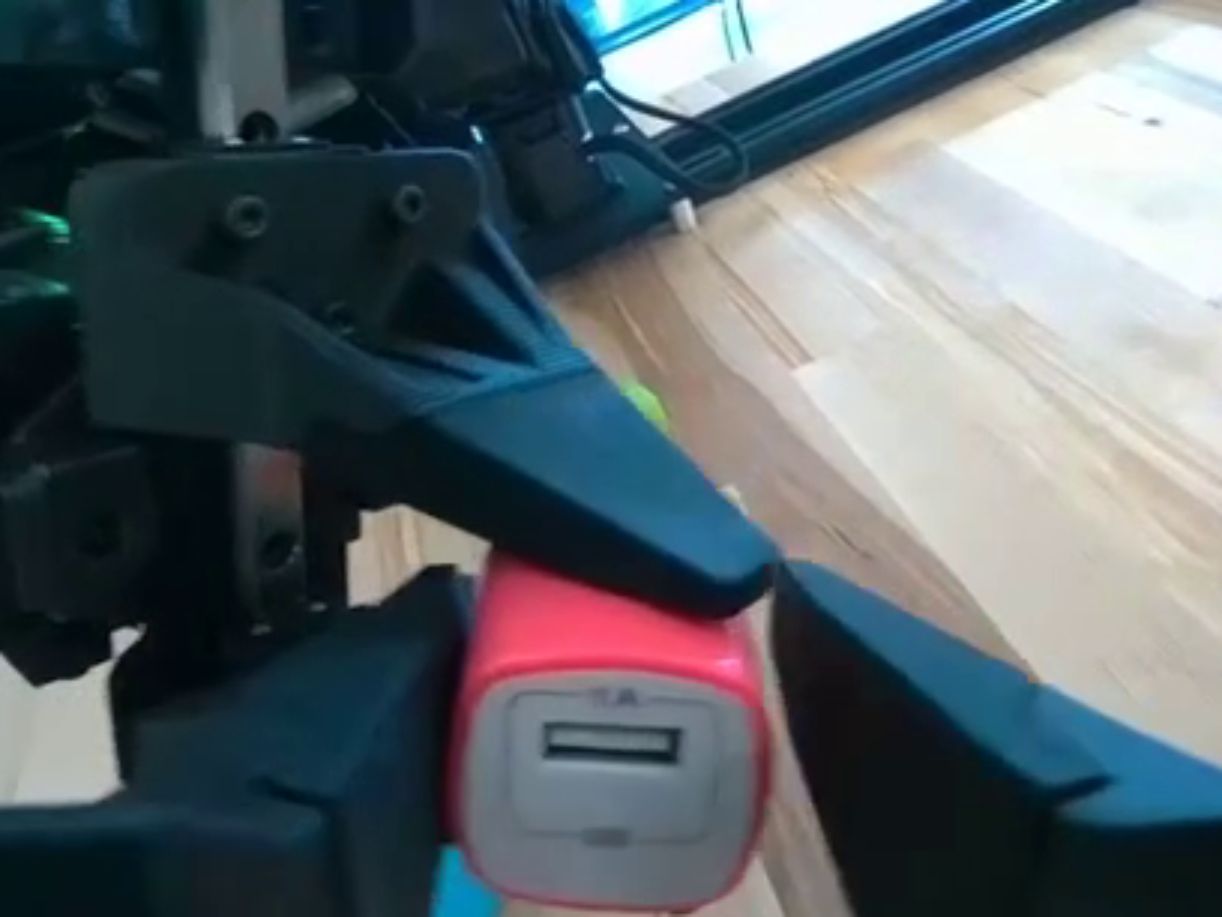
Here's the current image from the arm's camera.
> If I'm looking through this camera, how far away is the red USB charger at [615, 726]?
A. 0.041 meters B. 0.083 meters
B. 0.083 meters
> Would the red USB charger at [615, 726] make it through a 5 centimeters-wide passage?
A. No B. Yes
B. Yes
